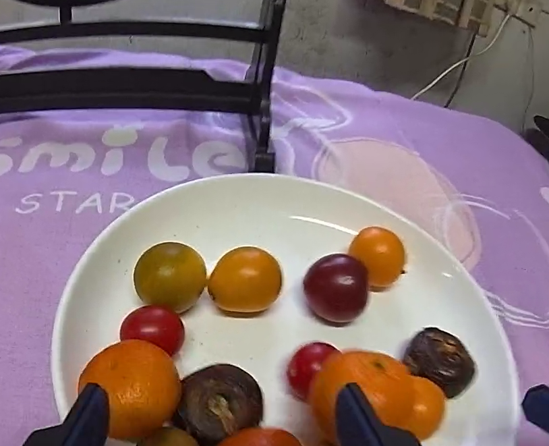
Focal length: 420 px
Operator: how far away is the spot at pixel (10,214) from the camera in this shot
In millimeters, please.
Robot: The camera is 247 millimeters from the spot at pixel (10,214).
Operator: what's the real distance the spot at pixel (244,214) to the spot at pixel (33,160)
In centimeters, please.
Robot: Best guess: 18.2 centimeters.
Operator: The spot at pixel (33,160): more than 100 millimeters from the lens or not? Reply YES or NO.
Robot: YES
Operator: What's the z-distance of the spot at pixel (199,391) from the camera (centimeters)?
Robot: Estimated at 16.4 centimeters.
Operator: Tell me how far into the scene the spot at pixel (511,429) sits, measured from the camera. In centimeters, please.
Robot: 17.6 centimeters, roughly.
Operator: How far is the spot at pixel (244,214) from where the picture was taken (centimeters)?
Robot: 27.7 centimeters.
